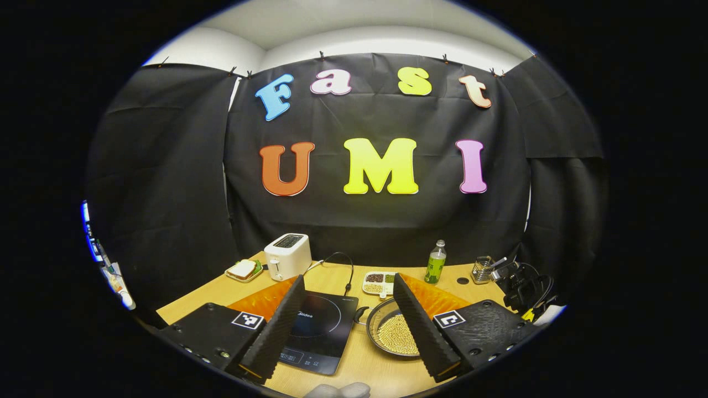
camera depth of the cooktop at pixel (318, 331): 0.305 m
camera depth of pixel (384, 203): 0.785 m
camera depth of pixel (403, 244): 0.785 m
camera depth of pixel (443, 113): 0.710 m
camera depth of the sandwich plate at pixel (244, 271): 0.550 m
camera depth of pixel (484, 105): 0.631 m
